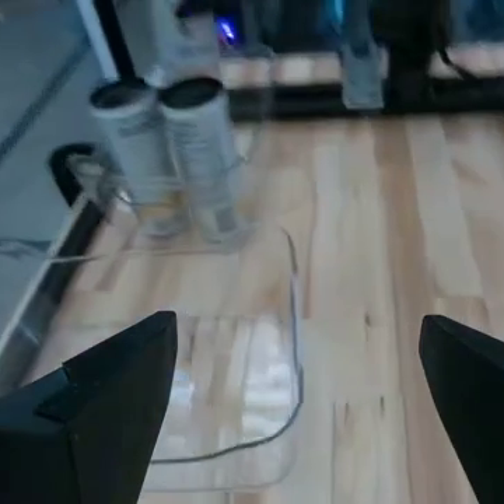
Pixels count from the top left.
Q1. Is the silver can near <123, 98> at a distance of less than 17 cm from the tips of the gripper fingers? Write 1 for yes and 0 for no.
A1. 0

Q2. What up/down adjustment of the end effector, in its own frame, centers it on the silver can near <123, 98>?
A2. 5.0 cm up

